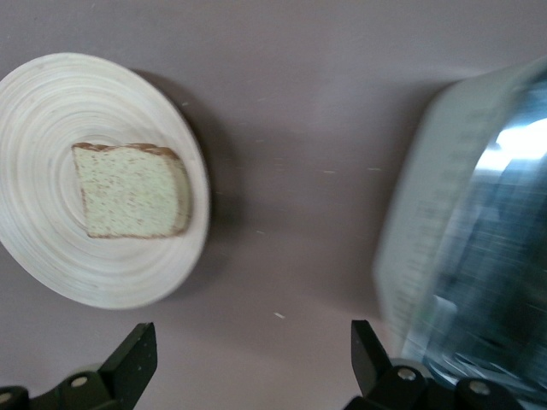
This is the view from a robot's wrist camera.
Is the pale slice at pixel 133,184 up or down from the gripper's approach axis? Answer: It's up.
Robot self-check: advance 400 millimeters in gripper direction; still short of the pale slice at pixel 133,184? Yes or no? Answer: no
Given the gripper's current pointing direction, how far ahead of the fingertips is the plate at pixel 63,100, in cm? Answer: Looks like 23.0 centimeters.
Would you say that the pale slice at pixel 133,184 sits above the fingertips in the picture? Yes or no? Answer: Yes.
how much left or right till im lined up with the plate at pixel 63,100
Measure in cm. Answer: That's 22.8 centimeters to the left.
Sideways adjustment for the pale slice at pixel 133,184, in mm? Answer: Estimate: 150 millimeters to the left.
